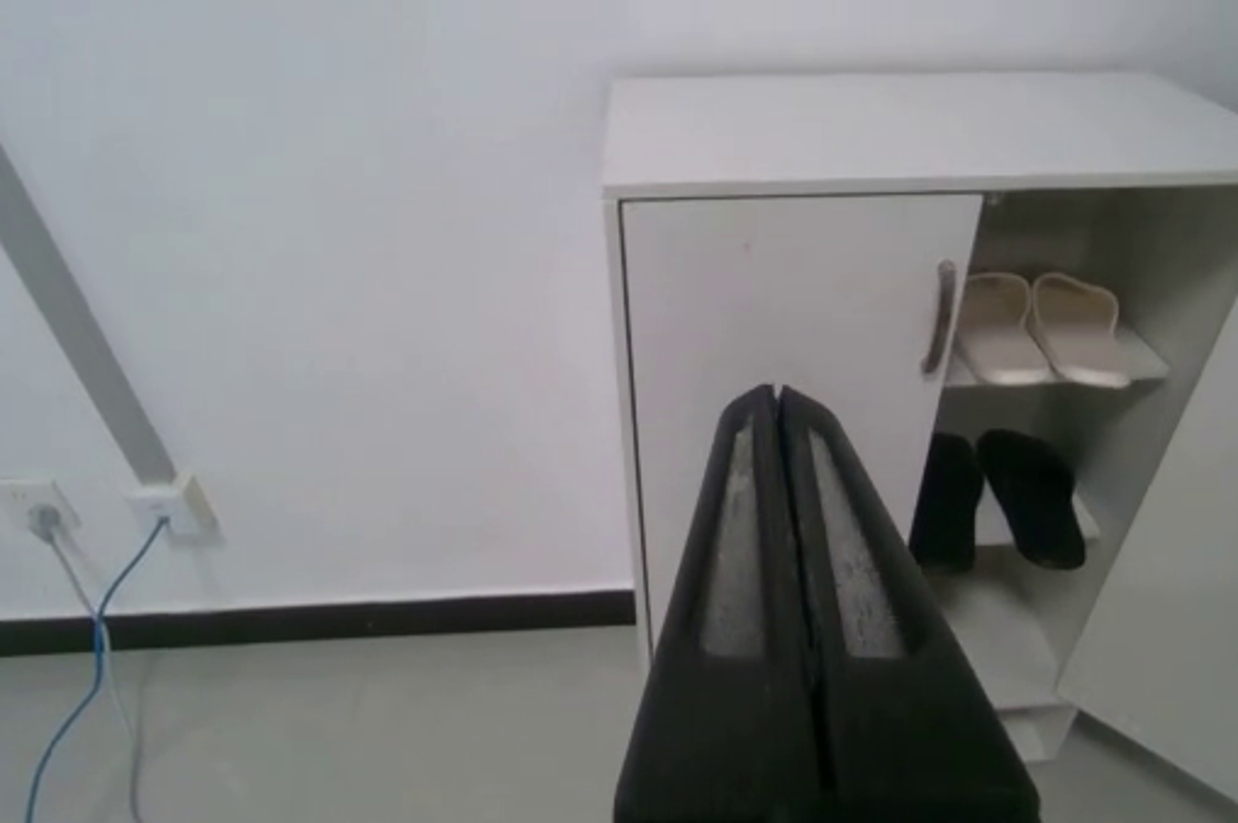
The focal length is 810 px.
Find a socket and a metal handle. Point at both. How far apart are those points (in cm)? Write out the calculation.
Socket: pixel (174, 500), depth ≈ 98.7 cm
Metal handle: pixel (944, 269), depth ≈ 57.5 cm
Difference across the image ≈ 85.3 cm
Depth difference = 98.7 - 57.5 = 41.2 cm
Straight-line distance = √(difference across the image² + depth difference²) = √(85.3² + 41.2²) = 94.7 cm
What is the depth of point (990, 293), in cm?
79.8
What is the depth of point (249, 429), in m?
0.96
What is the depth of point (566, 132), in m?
0.78
